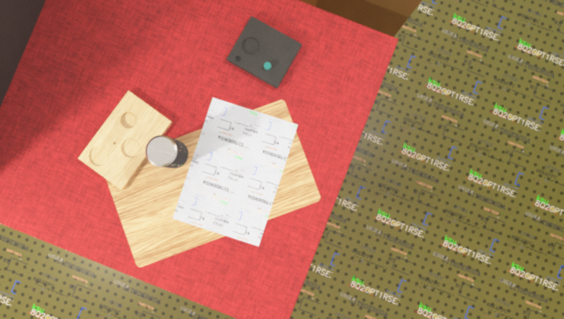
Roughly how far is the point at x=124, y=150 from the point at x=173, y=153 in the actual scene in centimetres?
18.2 centimeters
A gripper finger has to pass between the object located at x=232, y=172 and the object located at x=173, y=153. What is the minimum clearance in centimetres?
1.0 centimeters
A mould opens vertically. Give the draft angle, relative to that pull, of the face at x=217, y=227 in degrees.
90°
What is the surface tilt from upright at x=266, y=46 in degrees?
90°
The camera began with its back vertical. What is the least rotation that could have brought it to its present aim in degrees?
87°
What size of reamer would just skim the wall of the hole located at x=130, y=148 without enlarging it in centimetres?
4.4 centimeters
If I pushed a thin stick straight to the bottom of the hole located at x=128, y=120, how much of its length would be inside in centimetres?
0.9 centimeters
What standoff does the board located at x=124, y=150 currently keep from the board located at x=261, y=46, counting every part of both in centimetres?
19.2 centimeters
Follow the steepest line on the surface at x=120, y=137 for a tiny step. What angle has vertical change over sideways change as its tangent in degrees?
0°
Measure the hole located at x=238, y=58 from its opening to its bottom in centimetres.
0.6 centimeters
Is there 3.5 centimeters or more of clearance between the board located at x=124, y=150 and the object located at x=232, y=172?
yes
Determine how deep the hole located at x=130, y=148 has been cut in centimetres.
0.5 centimeters
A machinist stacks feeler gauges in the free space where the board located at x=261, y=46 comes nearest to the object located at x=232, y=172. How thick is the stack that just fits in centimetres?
6.5 centimeters
